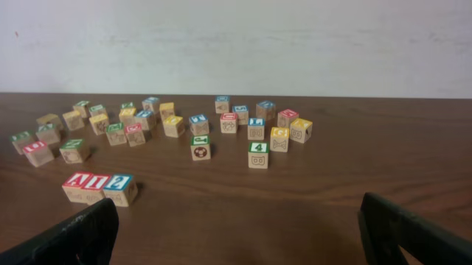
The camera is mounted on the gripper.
Operator: What is the lateral distance, with direction, from the gripper tips to the cube at <120, 188>? Answer in a sentence.
Robot: That's 14.5 cm left.
Operator: right shift needed to reach the green block at <113, 127>? Return a boolean.
Robot: False
Operator: How far to go forward till I'm level with the cube at <120, 188>? Tell me briefly.
Robot: 17.3 cm or so.
